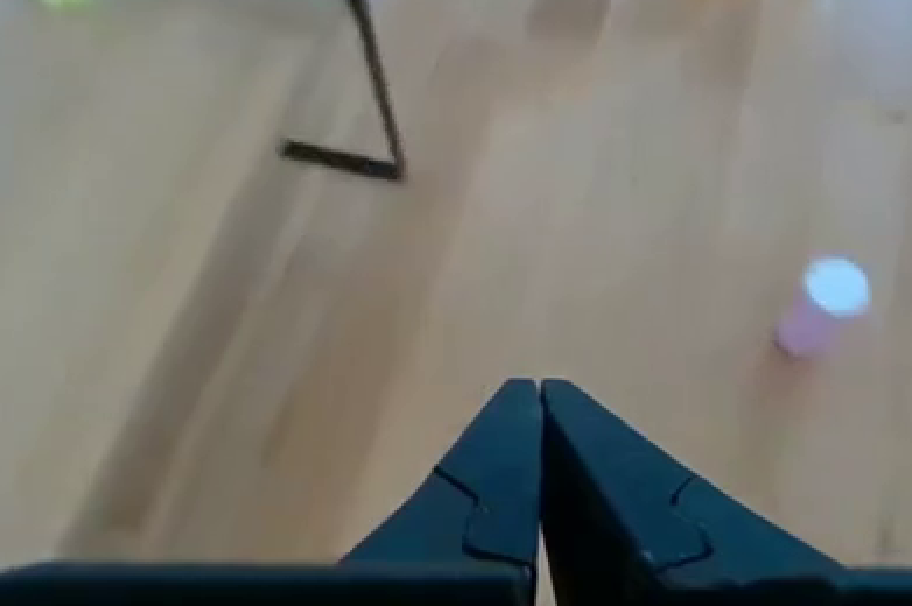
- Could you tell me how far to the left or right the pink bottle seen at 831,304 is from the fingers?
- right 146 millimetres
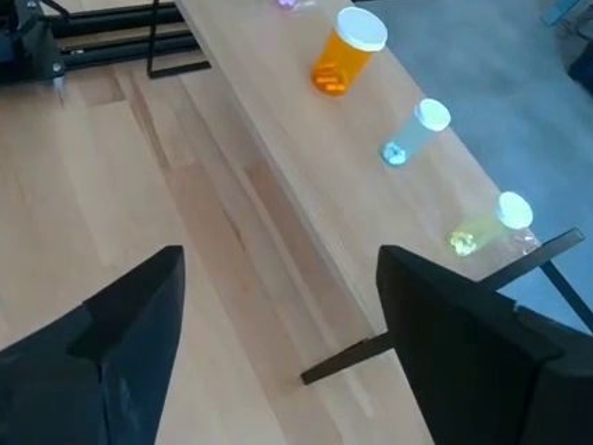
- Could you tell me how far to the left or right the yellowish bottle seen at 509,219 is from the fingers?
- right 187 millimetres
